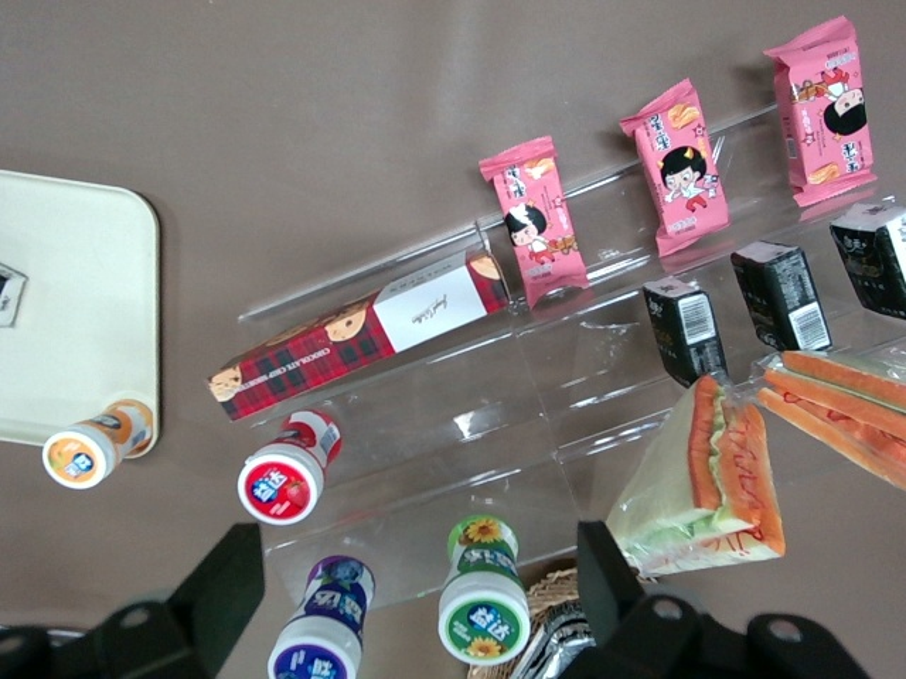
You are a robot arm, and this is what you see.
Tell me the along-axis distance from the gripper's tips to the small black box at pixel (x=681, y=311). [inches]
8.2 in

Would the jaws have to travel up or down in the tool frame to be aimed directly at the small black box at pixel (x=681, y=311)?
Up

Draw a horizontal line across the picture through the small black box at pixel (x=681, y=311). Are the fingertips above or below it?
Below

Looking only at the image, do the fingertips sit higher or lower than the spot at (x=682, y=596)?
Higher

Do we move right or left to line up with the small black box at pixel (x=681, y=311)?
Right

